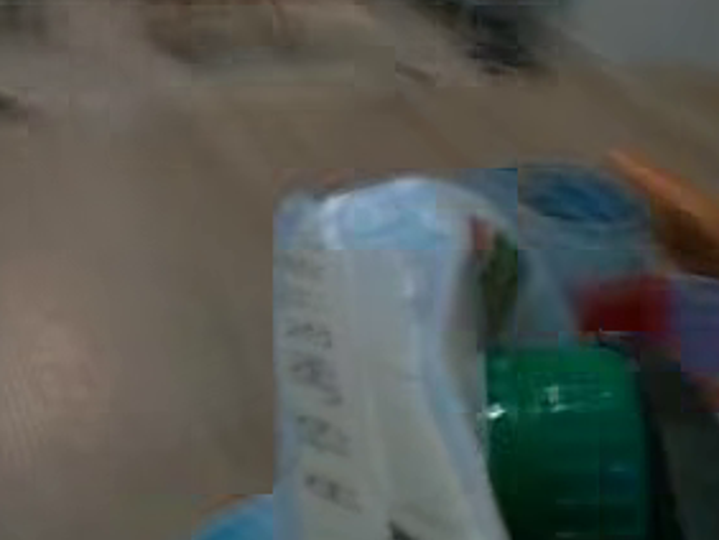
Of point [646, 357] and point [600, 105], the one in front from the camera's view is point [646, 357].
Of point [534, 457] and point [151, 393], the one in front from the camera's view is point [534, 457].
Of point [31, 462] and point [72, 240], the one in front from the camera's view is point [31, 462].
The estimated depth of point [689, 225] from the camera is 22.5 inches.
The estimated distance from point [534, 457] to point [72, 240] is 20.1 inches.
